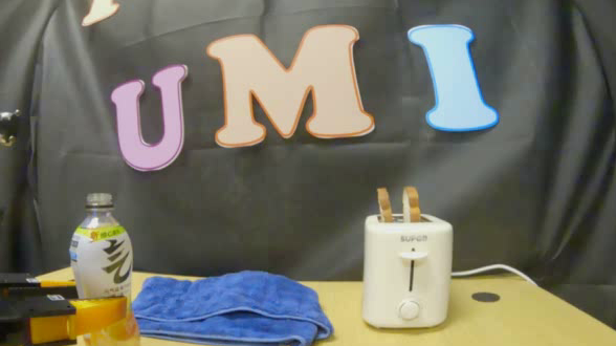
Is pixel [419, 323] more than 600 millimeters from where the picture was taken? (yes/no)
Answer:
no
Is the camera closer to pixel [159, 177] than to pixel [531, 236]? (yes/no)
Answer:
no
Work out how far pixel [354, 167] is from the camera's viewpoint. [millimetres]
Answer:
Its depth is about 752 millimeters.
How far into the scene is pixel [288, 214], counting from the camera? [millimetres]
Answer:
Roughly 777 millimeters from the viewpoint.
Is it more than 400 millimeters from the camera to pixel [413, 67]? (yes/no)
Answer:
yes
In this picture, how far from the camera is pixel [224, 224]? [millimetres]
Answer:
The camera is 805 millimeters from pixel [224, 224].
